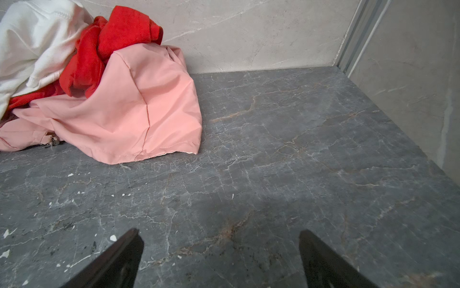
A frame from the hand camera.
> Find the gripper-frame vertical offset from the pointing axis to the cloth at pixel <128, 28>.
Up: 0.122 m
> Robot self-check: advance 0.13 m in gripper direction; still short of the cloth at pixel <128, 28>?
Yes
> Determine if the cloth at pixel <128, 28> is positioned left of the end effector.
Yes
